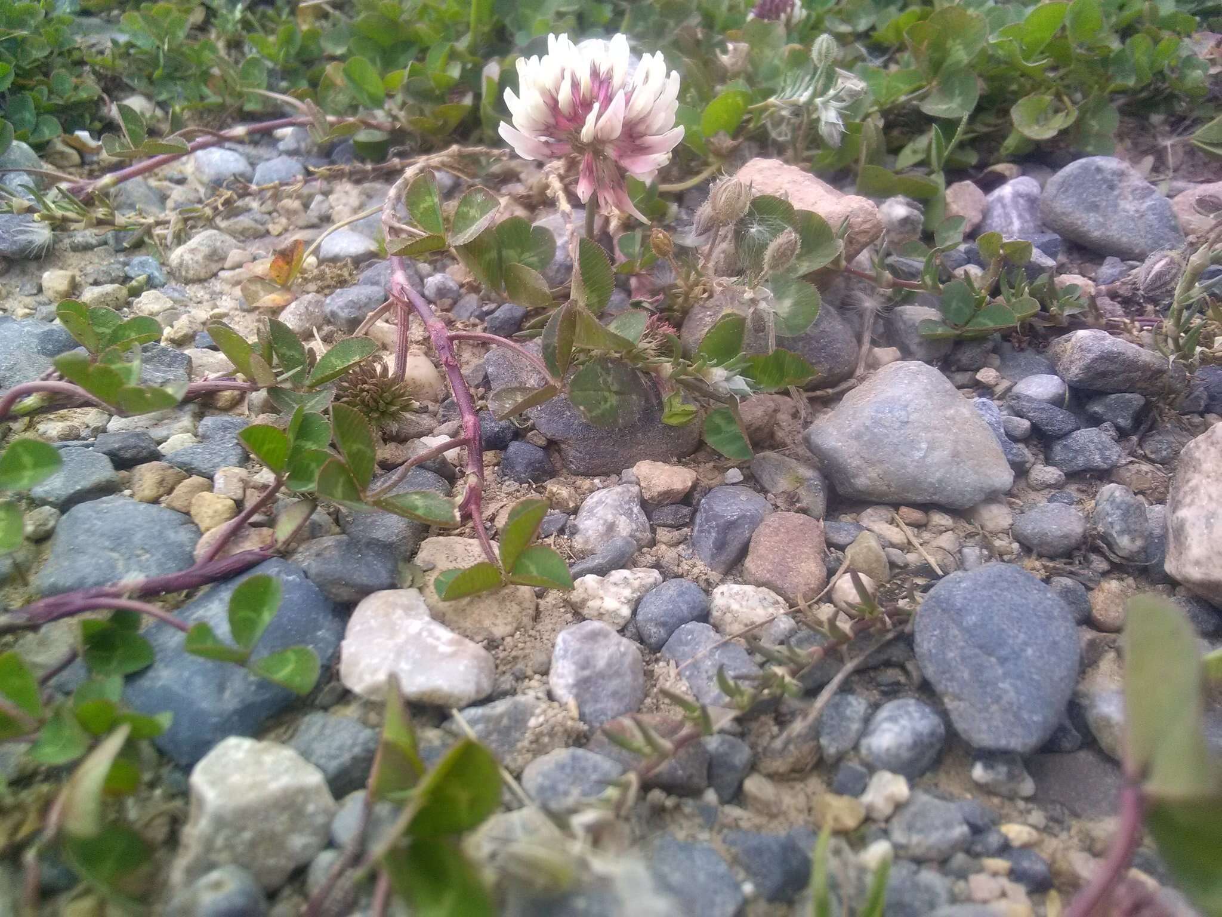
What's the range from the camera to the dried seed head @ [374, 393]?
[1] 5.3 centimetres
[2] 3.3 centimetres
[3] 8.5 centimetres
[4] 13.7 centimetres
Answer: 4
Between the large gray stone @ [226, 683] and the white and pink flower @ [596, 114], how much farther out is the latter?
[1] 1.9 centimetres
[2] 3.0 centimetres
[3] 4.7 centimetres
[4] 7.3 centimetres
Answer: 2
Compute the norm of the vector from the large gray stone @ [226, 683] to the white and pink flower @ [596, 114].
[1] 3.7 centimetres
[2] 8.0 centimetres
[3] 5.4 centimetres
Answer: 2
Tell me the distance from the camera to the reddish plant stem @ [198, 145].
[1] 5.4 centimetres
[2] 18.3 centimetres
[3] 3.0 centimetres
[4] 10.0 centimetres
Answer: 2
